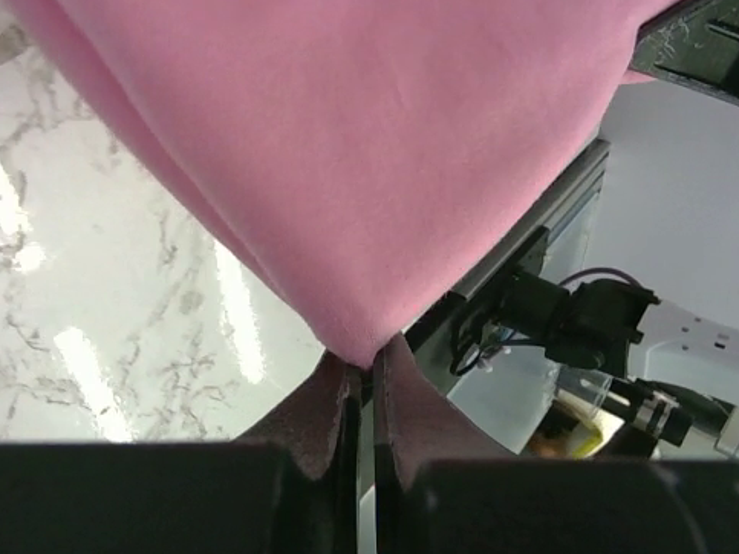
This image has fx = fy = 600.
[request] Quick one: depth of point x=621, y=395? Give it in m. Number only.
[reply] 1.090
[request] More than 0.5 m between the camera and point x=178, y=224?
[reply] No.
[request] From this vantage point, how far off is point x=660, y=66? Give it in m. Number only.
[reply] 0.226
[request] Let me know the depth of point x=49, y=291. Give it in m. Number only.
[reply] 0.219
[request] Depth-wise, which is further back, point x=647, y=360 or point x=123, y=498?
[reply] point x=647, y=360
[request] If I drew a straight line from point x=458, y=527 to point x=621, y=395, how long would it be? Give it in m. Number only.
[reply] 1.170
